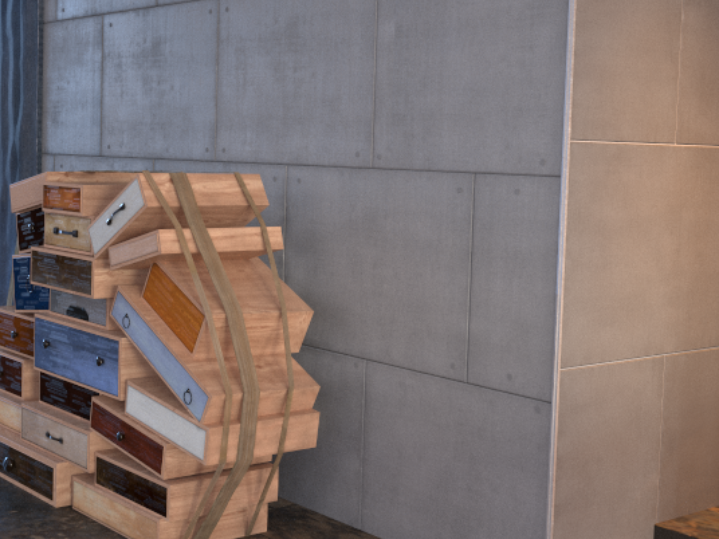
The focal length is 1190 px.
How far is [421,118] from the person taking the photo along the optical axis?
408 cm

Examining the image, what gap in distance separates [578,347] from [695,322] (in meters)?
0.62

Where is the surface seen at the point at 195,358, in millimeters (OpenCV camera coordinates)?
(-554, 300, 3986)

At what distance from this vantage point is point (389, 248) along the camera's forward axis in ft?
13.9

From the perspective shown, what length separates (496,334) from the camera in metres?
3.87

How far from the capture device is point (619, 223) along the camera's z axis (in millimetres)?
3834

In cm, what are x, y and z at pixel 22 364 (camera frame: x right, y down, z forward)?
(-144, 40, 499)

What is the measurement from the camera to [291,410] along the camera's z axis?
4.11 meters

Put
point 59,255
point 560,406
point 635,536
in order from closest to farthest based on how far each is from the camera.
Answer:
point 560,406
point 635,536
point 59,255

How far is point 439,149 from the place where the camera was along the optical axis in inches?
158

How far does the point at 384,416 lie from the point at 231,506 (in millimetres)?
628

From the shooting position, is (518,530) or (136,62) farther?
(136,62)

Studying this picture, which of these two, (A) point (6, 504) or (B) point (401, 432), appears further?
(A) point (6, 504)

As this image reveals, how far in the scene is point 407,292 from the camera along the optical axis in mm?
4176

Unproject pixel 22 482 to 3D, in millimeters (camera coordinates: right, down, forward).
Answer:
(-1356, 856, 4728)

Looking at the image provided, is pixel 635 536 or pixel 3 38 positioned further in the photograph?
pixel 3 38

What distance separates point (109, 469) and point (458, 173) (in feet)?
5.45

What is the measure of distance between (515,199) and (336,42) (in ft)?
3.46

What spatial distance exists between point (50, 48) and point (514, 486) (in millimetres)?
3638

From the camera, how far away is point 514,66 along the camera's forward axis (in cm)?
376

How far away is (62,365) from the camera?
458 cm

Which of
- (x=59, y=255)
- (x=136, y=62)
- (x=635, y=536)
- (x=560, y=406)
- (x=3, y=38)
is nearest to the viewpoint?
(x=560, y=406)

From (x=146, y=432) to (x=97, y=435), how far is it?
0.39 m
